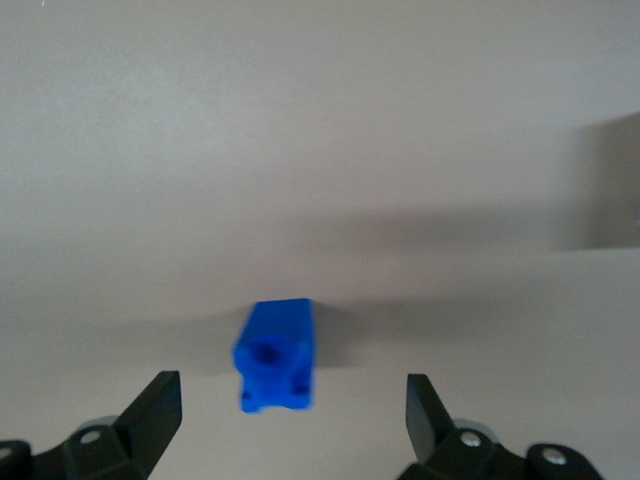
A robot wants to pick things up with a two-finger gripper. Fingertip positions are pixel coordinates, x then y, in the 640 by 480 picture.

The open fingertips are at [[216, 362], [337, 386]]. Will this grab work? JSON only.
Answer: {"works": true}

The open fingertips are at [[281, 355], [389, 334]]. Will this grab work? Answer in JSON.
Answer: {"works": false, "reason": "finger_hits_object"}

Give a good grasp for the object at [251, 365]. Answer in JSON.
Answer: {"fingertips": [[225, 362], [327, 355]]}

